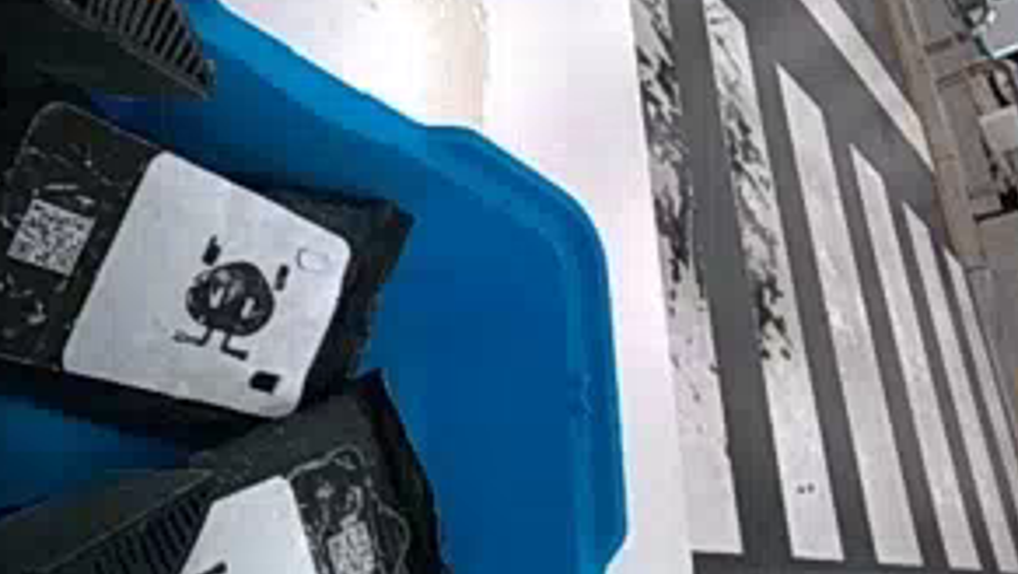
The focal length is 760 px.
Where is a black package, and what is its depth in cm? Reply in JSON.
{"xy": [127, 274], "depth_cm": 17.9}
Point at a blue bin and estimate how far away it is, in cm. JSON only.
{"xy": [491, 344], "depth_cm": 27.5}
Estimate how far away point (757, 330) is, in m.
2.48
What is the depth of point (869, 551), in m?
2.63
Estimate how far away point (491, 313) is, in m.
0.28
